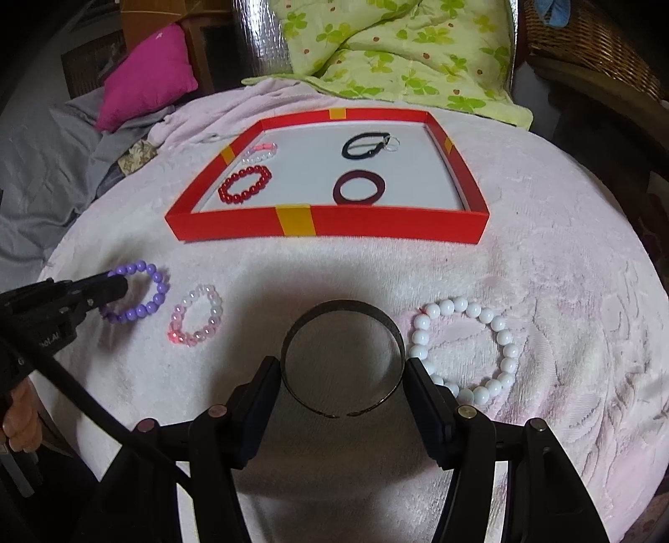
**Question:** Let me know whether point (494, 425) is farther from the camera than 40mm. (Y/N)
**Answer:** Y.

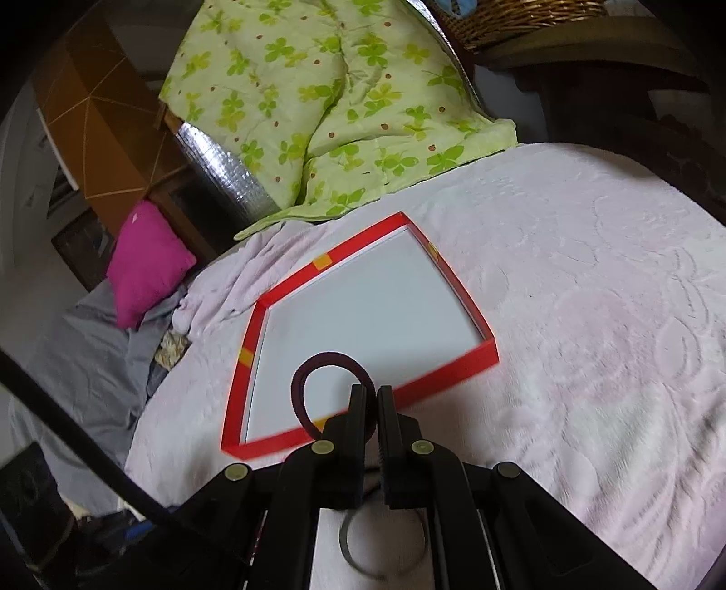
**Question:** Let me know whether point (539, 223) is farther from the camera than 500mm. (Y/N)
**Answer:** N.

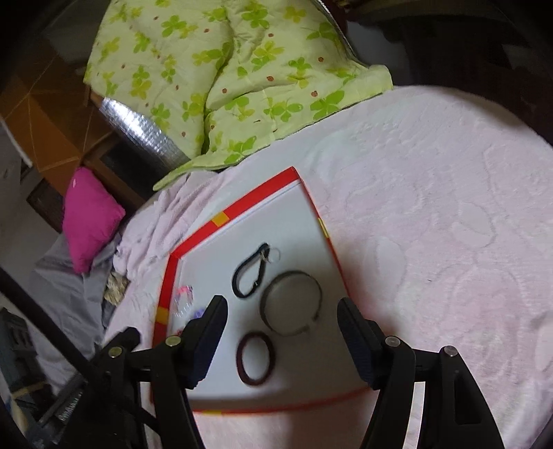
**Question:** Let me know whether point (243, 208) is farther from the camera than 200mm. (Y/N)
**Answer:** Y.

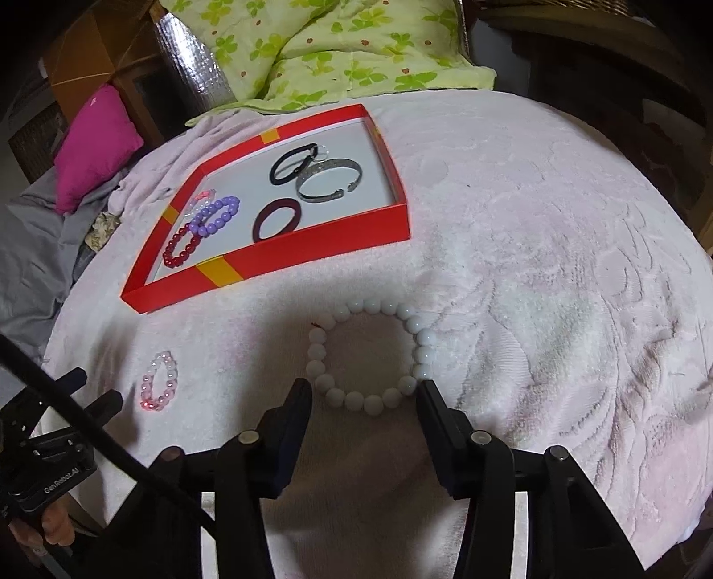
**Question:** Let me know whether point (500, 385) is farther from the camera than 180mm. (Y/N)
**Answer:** N.

